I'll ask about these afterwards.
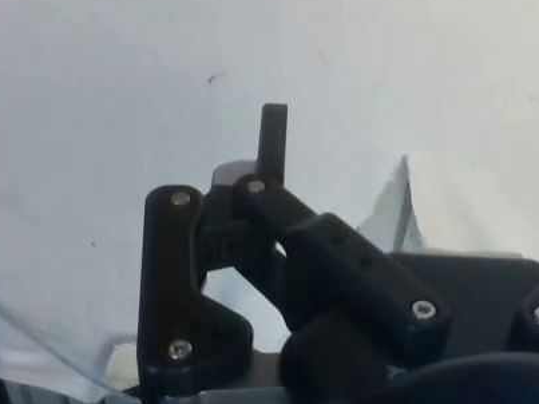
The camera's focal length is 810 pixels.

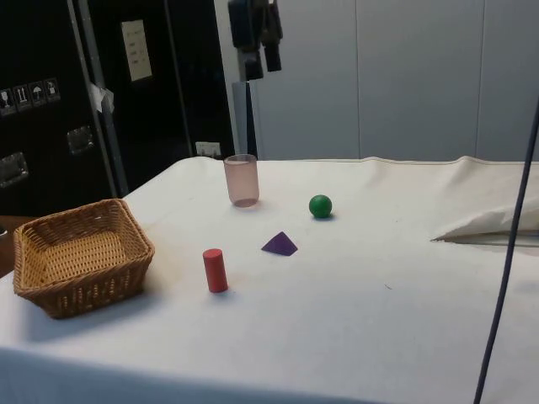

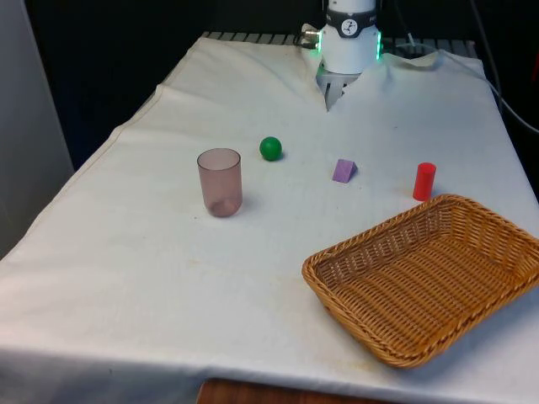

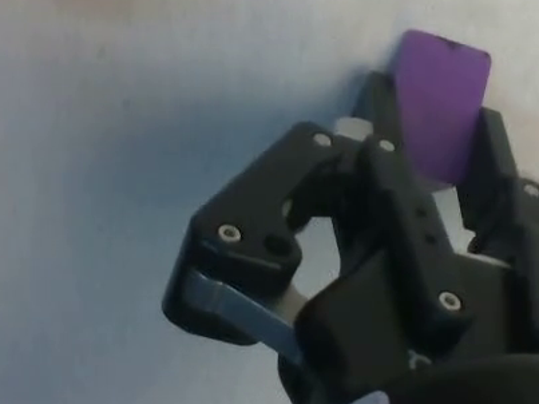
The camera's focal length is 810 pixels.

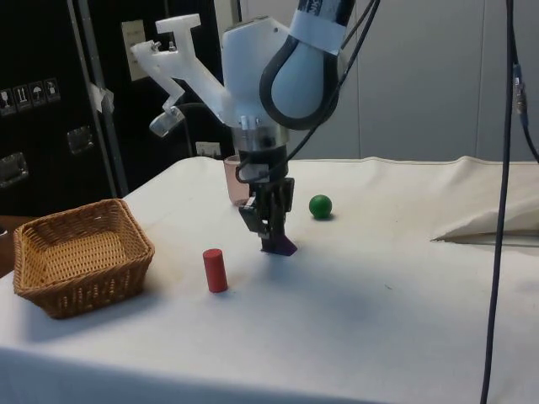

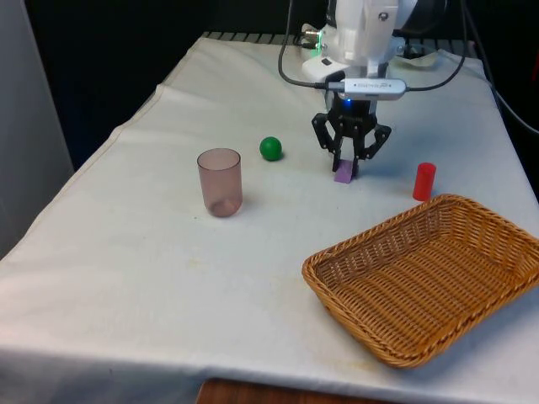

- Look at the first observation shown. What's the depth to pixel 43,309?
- About 79 cm.
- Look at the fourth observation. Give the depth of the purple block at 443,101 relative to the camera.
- About 25 cm.
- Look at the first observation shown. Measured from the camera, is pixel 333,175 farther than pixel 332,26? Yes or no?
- Yes.
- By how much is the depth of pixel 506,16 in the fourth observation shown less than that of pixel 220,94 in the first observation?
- 35 cm.
